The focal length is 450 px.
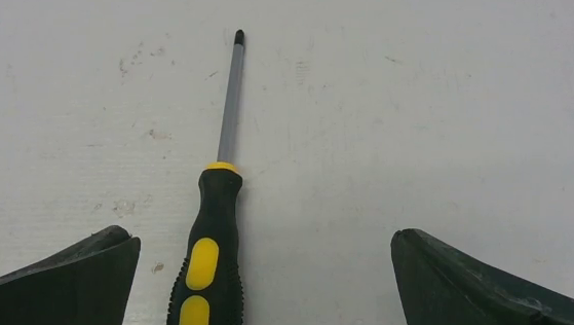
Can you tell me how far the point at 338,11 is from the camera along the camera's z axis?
0.288m

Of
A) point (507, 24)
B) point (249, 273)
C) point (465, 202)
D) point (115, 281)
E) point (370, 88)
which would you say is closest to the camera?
point (115, 281)

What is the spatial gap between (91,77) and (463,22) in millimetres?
231

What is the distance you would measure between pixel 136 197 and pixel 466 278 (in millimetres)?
168

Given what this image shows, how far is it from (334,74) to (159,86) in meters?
0.101

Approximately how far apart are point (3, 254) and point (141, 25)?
0.153m

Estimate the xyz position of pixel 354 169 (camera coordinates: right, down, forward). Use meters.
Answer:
(0.035, 0.004, 0.235)

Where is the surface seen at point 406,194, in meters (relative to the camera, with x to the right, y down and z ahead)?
(0.061, 0.017, 0.230)

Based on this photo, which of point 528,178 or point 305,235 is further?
point 528,178

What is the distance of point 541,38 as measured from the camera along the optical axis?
0.287 meters

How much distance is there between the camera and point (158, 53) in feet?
0.869

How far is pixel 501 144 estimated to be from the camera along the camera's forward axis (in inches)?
9.75

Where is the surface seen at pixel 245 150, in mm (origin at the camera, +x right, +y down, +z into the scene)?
(-22, -6, 236)

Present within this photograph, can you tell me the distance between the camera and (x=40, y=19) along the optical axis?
273mm

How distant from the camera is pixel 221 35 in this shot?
0.274m

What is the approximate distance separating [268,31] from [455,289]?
0.213 metres

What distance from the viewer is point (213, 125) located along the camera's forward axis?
243 millimetres

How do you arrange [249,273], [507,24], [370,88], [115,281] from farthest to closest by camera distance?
1. [507,24]
2. [370,88]
3. [249,273]
4. [115,281]

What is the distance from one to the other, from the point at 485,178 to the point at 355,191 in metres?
0.070

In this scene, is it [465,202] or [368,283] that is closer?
[368,283]

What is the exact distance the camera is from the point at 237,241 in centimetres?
19.8

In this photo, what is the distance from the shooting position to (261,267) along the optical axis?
0.207 meters

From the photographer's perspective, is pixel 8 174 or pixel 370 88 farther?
pixel 370 88
